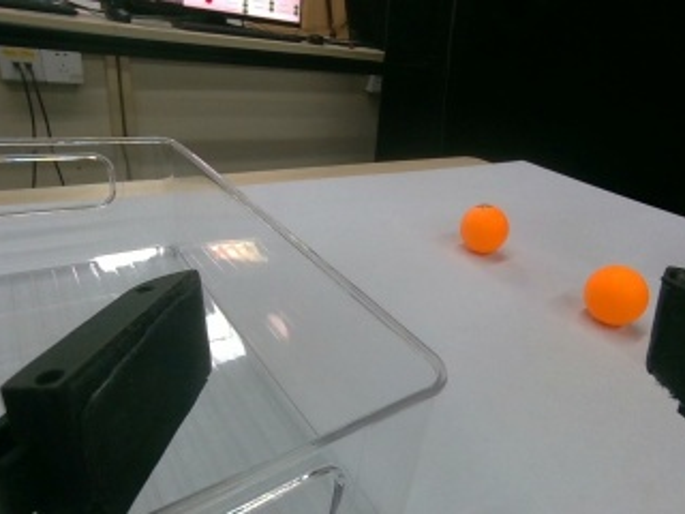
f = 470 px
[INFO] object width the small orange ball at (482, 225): 38mm
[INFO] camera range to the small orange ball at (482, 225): 373mm
